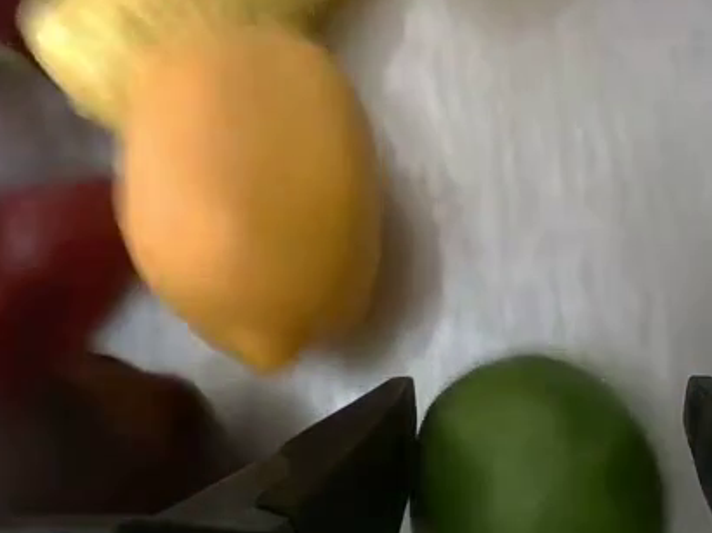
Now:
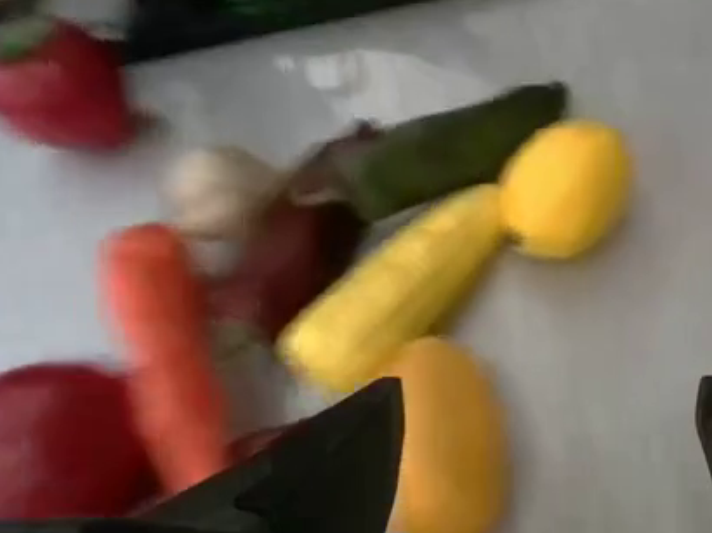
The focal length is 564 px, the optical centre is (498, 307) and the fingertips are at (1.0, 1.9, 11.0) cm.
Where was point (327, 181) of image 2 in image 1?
out of view
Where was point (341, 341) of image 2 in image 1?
[100, 27]
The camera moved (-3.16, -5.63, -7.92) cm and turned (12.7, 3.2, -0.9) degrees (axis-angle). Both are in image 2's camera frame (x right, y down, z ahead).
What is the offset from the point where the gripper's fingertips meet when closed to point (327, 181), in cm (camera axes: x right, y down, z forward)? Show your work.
Same point in image 1: out of view, so can't triangulate
Depth by eye ≈ 24.3 cm
Right of the camera = (x − centre x) × depth / focal length = (327 − 498) × 24.3 / 564 = -7.4 cm
Down from the camera = (y − centre y) × depth / focal length = (181 − 307) × 24.3 / 564 = -5.4 cm
From the fingertips = (right, down, depth) − fingertips = (-7.4, -5.4, 24.3) − (1.0, 1.9, 11.0) = (-8.4, -7.3, 13.3) cm
Between the fingers? no
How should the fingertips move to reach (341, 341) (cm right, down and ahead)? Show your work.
Same point in image 1: (100, 27)
Lens distortion: small
With the camera's turn undone = (100, 27) rotated by (-12.7, -3.2, 0.9) degrees = (90, 156)
Parallax in x = 90 − 341 = -251 px
Pixels from centre = 90 − 498 = -408 px
Depth = (focal length × move right − pixels from centre × move ahead) / parallax = (564 × (-3.16) − (-408) × (-7.92)) / (-251) = (-1782.24 − 3231.36) / (-251) = -5013.6 / (-251) = 20.0 cm
Right of the camera = (x − centre x) × depth / focal length = (341 − 498) × 20.0 / 564 = -5.6 cm
Down from the camera = (y − centre y) × depth / focal length = (341 − 307) × 20.0 / 564 = 1.2 cm
From the fingertips = (right, down, depth) − fingertips = (-5.6, 1.2, 20.0) − (1.0, 1.9, 11.0) = (-6.6, -0.7, 9.0) cm
Between the fingers? no
